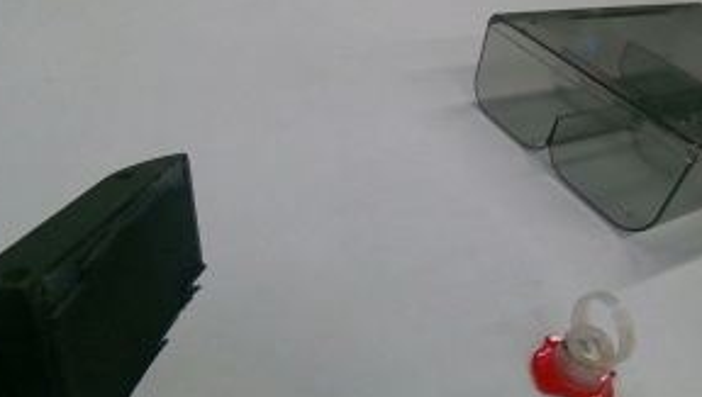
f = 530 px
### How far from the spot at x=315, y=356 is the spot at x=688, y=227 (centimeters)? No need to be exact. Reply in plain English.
Measured point to point, the spot at x=688, y=227 and the spot at x=315, y=356 are 17 cm apart.

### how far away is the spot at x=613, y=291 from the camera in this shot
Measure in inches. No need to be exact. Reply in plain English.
From the viewpoint of this photo, the spot at x=613, y=291 is 7 in away.

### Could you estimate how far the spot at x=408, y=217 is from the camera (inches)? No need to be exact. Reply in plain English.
The distance between the lens and the spot at x=408, y=217 is 8 in.

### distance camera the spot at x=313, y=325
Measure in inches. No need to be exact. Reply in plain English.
The estimated depth of the spot at x=313, y=325 from the camera is 6 in.

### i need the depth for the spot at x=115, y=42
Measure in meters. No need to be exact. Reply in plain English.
In camera coordinates, the spot at x=115, y=42 has a depth of 0.28 m.

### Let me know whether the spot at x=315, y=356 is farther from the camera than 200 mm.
No

